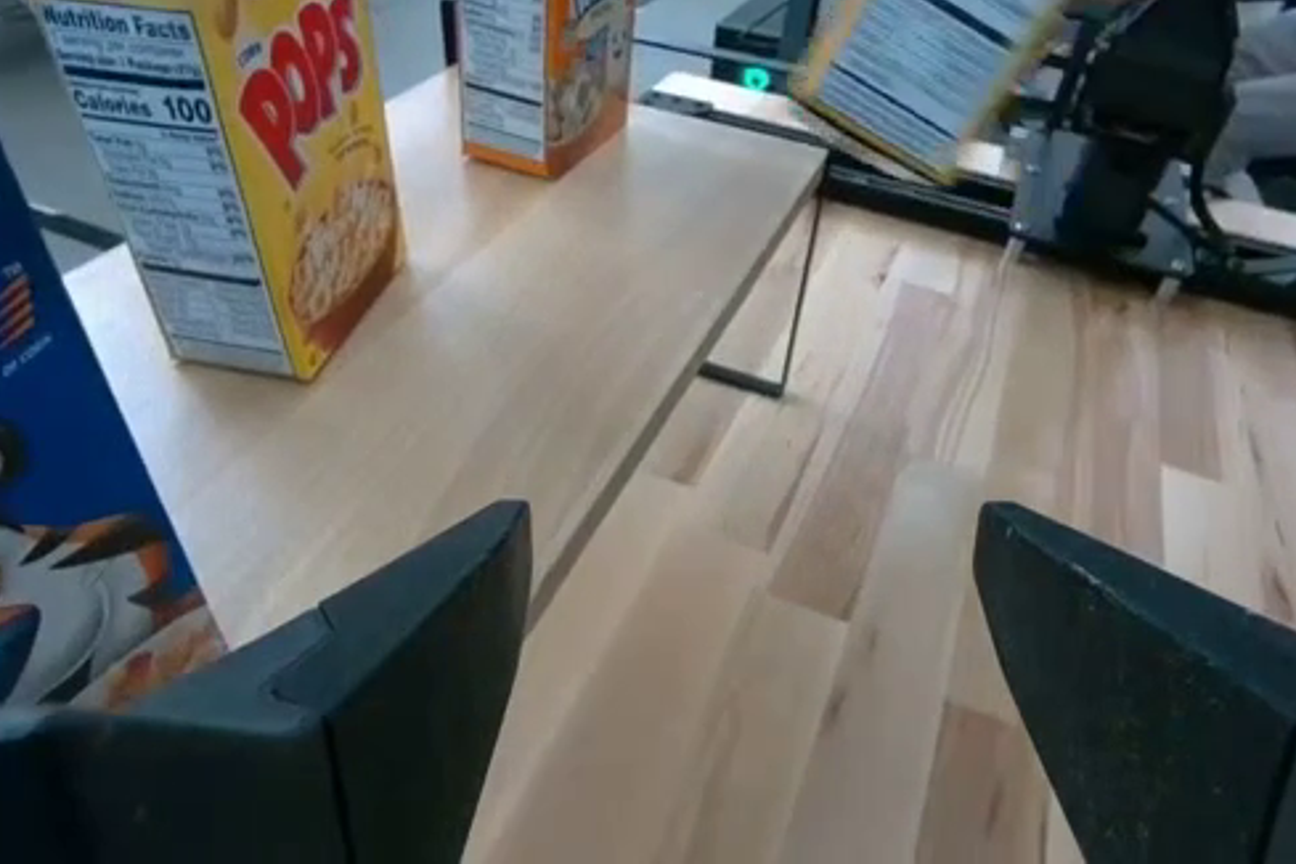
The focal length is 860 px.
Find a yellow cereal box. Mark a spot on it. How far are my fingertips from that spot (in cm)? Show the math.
Where the fingertips would meet: at (766, 544), depth ~ 11.0 cm
Yellow cereal box: at (200, 11), depth ~ 17.6 cm
Forward = object depth - fingertip depth = 17.6 - 11.0 = 6.6 cm
Right of the fingertips ~ -11.1 cm
Down from the fingertips ~ -9.8 cm
Total distance = sqrt(forward**2 + right**2 + down**2) = sqrt(6.6**2 + (-11.1)**2 + (-9.8)**2) = 16.2 cm
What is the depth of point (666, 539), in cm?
40.1
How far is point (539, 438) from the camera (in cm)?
23.3
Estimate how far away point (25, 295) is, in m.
0.11
